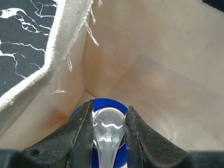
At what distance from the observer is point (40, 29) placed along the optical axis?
0.337 m

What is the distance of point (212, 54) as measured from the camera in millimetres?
153

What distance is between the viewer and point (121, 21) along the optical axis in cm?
16.4

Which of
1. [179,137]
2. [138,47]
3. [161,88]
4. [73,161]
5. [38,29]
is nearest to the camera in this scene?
[73,161]

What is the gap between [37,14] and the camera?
1.127 feet

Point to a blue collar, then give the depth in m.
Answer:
(120, 159), 0.170 m

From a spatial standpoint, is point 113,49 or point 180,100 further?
point 180,100

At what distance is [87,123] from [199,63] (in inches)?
3.87

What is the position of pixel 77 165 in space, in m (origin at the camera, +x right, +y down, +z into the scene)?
(-0.012, 0.029, 0.084)

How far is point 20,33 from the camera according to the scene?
33.1 centimetres

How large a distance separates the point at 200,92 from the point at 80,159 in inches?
5.90

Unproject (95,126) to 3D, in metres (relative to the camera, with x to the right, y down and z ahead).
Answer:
(-0.009, 0.024, 0.136)

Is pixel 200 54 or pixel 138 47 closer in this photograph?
pixel 200 54

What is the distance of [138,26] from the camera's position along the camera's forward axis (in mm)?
161

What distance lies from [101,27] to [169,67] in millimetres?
64

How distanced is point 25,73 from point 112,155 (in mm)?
223

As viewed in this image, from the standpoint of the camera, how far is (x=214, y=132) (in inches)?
9.84

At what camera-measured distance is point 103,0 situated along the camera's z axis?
0.497 feet
